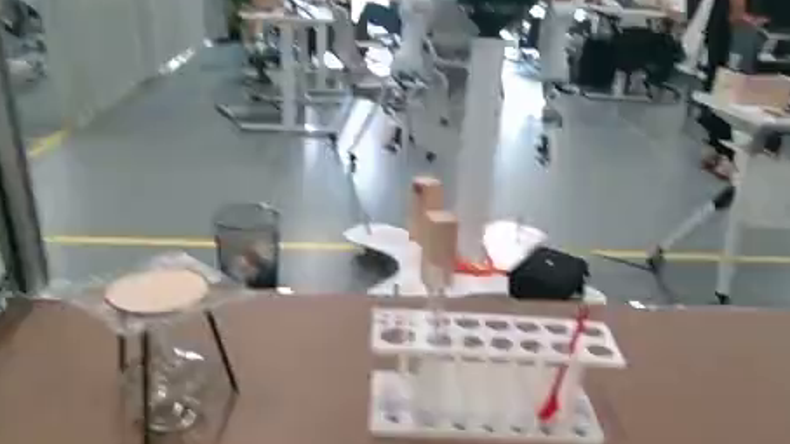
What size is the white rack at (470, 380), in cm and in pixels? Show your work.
Physical span ≈ 21.4 cm
Edge pixels: (374, 371), (581, 381)
Apparent span = √((581 − 374)² + (381 − 371)²) = 207 px
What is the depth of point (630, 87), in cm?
686.1
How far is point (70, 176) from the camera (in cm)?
353.5
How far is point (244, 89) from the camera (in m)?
5.87
